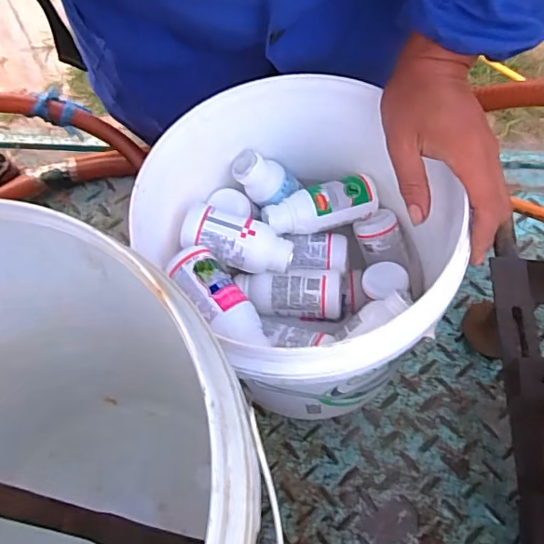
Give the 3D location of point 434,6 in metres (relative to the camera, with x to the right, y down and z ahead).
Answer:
(0.118, -0.192, 0.376)

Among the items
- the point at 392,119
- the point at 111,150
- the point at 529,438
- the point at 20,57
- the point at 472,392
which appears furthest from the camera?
the point at 20,57

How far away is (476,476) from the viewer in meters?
0.56

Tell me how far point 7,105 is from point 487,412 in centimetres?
70.9

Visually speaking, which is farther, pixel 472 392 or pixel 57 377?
pixel 472 392

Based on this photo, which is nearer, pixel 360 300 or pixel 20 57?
pixel 360 300

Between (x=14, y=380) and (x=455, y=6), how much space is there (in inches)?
18.63

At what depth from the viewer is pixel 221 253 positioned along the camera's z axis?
482mm

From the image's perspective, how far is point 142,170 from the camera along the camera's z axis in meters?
0.44

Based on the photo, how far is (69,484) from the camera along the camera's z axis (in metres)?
0.57

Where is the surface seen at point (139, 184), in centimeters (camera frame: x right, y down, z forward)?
(-11.1, -7.3, 43.2)

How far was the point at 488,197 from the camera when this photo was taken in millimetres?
385

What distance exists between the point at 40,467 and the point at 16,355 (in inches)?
7.65

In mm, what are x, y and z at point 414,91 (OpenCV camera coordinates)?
(109, -138, 397)

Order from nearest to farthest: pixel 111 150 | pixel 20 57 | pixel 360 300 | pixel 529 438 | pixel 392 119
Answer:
pixel 392 119 < pixel 529 438 < pixel 360 300 < pixel 111 150 < pixel 20 57

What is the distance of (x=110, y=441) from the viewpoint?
23.37 inches

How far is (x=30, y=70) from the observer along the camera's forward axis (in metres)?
1.98

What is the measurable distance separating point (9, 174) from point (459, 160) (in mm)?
685

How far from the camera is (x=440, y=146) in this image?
39.1 centimetres

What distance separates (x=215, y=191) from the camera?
540 mm

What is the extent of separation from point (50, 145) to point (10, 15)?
182.4cm

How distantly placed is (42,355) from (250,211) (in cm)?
23.9

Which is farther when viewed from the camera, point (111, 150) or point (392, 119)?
point (111, 150)
